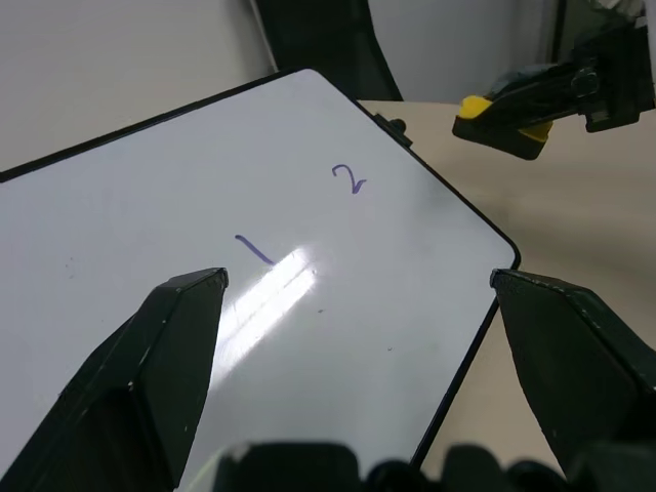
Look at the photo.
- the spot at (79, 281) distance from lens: 15.4 centimetres
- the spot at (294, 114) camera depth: 25.7 centimetres
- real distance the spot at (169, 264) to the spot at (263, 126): 10.9 centimetres
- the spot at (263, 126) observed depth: 24.0 centimetres
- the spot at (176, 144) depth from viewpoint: 20.7 centimetres
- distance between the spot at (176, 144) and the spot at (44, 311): 10.2 centimetres
